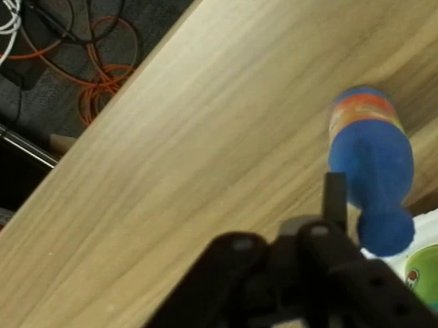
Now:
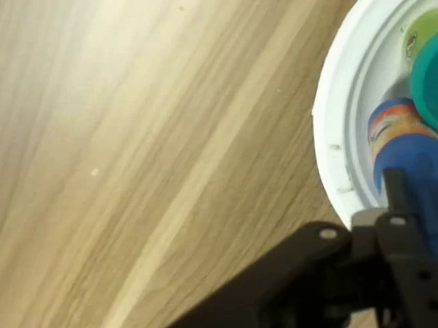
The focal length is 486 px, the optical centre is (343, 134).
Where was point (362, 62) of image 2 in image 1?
hidden
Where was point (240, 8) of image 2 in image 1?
[275, 210]
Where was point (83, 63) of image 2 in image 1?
[127, 224]
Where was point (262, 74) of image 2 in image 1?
hidden
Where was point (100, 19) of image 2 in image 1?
[152, 195]
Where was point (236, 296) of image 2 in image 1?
on the gripper
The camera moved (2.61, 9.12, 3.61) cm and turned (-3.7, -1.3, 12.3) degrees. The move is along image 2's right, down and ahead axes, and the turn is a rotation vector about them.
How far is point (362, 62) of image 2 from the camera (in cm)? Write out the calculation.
In image 1: hidden, so can't triangulate
Depth ~ 23.2 cm
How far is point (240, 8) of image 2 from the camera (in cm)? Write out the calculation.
In image 1: (275, 210)
Lens distortion: small
With the camera's turn undone = (275, 210) rotated by (3.7, 1.3, -12.3) degrees = (301, 190)
Parallax in y = 190 - 8 = 182 px
Pixels from centre = 190 - 134 = 56 px
Depth = (focal length * move down - pixels from centre * move ahead) / parallax = (486 * 9.12 - 56 * 3.61) / 182 = (4432.32 - 202.16) / 182 = 4230.16 / 182 = 23.2 cm
